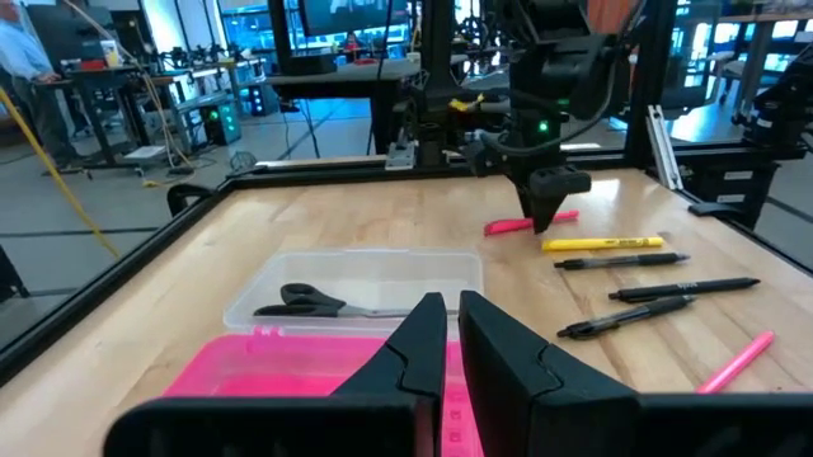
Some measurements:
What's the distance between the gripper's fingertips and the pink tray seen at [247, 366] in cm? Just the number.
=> 26.3
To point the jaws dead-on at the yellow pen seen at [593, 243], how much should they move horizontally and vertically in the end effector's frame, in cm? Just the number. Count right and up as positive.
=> [20.0, -11.6]
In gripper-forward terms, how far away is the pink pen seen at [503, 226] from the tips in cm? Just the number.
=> 40.4
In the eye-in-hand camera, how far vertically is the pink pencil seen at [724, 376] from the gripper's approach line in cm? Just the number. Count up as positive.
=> -13.9
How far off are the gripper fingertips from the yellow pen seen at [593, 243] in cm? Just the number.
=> 41.4
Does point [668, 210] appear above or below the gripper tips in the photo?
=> above
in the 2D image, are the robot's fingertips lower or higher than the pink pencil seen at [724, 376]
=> higher
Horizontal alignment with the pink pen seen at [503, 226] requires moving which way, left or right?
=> right
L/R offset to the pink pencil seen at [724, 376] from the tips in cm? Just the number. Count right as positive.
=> 21.3
